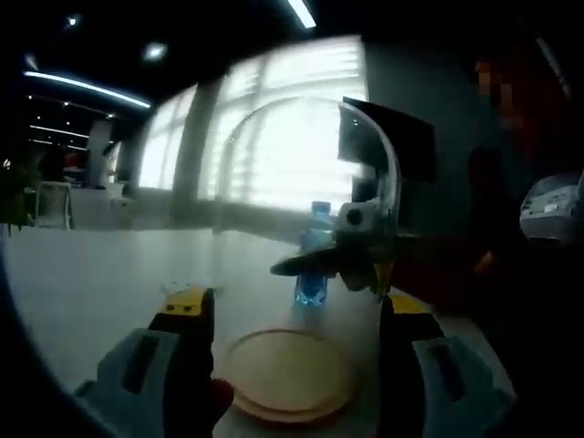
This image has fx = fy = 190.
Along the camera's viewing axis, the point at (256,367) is 16.2 centimeters out.
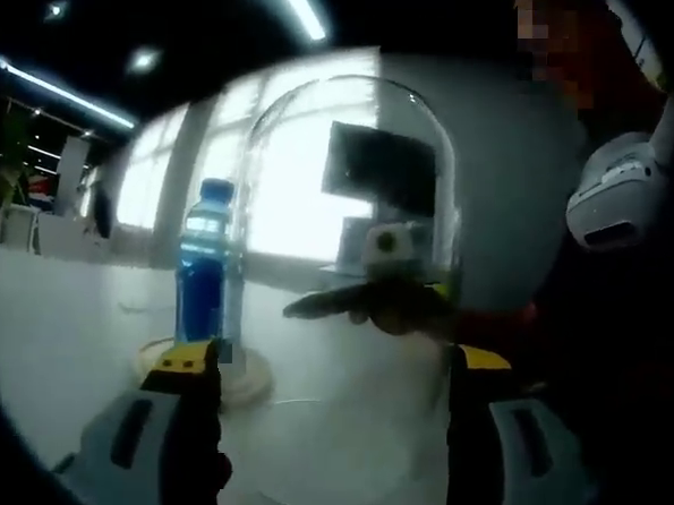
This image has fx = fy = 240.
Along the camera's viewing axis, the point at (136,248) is 165.1 centimeters out.
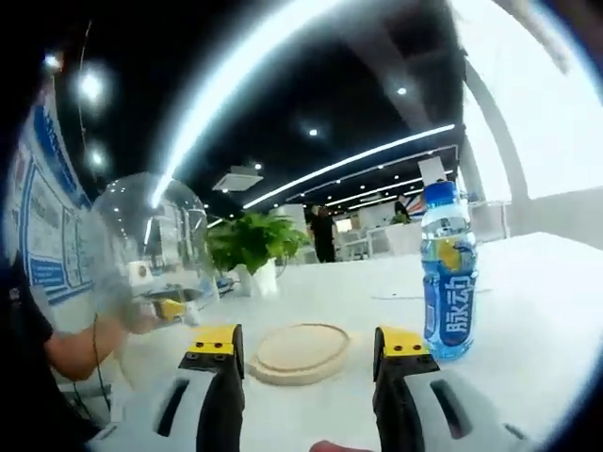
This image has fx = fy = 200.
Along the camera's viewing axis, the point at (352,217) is 539.4 centimeters out.
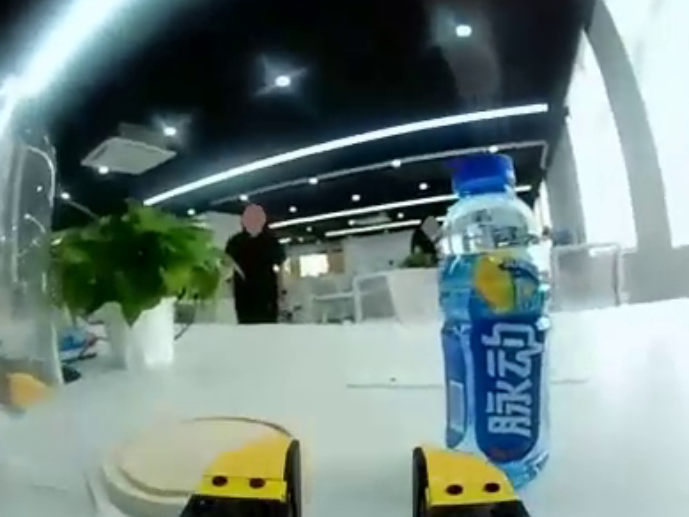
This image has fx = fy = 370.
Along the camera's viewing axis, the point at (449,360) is 21.0 centimeters out.
